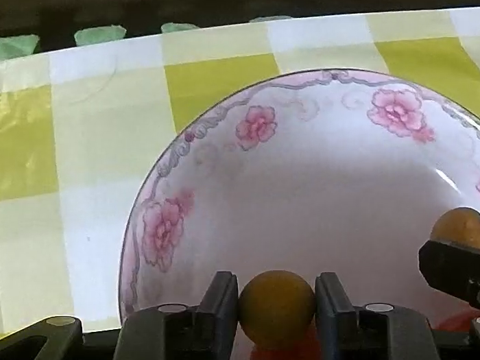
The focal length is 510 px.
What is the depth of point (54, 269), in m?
0.192
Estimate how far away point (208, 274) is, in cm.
19.5
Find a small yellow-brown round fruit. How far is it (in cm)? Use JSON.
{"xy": [276, 299], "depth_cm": 14.1}
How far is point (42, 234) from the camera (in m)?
0.197
